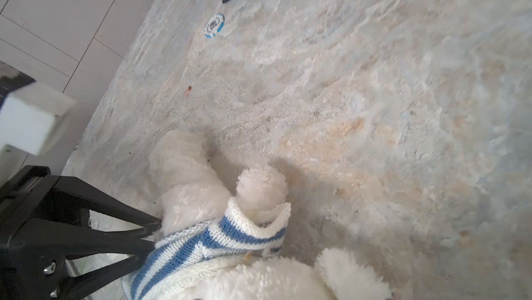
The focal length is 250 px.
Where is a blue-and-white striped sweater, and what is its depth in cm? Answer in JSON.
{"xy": [209, 239], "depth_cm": 15.8}
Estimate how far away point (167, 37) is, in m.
0.469
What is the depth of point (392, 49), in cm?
23.5
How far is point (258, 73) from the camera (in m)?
0.316
